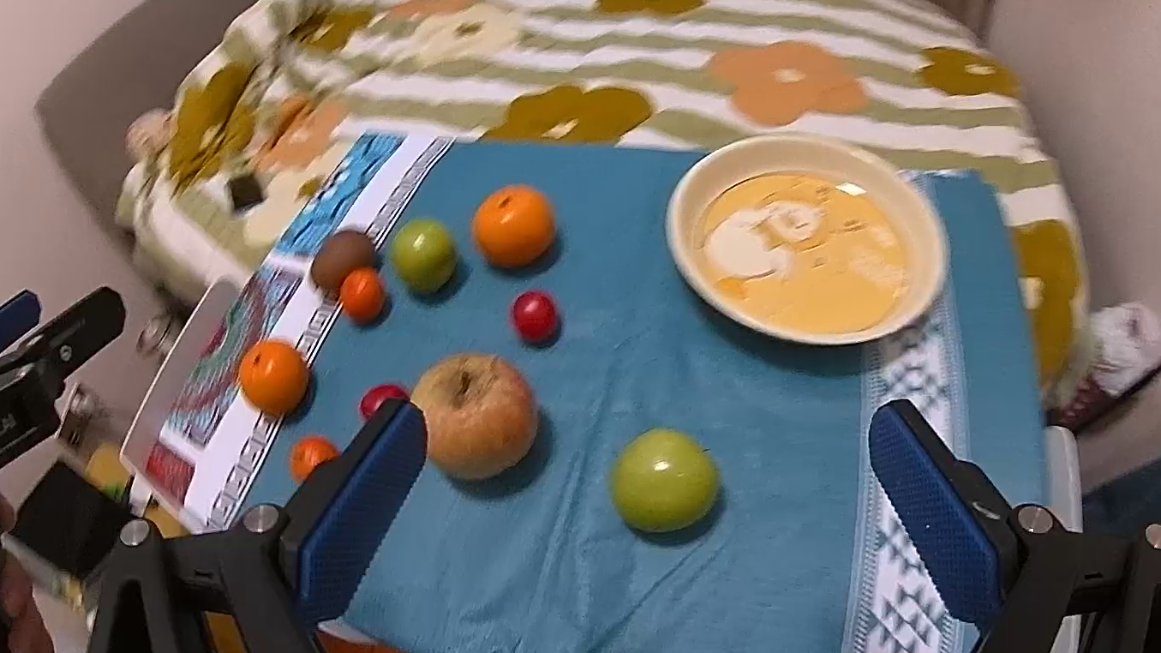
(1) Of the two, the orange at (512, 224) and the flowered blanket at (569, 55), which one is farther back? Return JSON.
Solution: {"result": "flowered blanket"}
